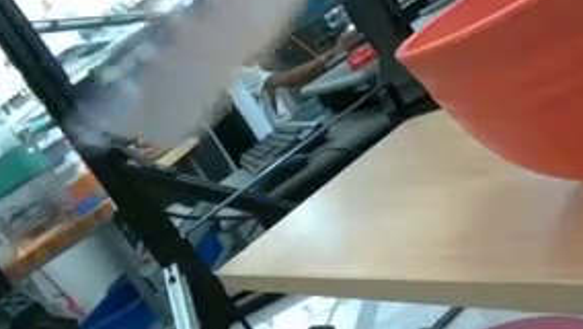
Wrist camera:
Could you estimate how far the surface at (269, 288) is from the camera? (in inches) 14.4in.
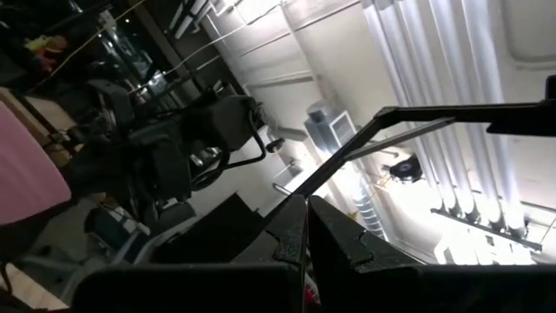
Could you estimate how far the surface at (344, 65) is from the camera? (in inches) 110.2in.
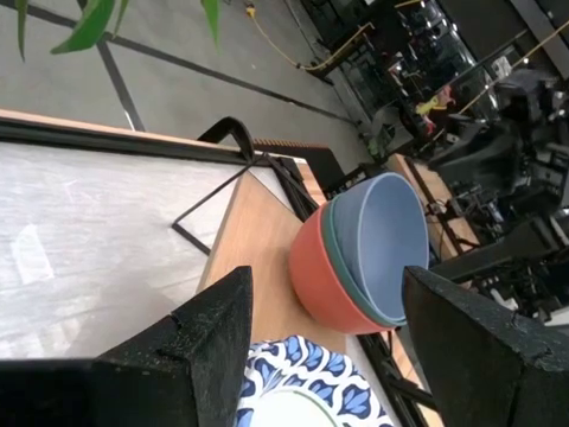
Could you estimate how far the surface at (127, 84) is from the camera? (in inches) 84.7in.
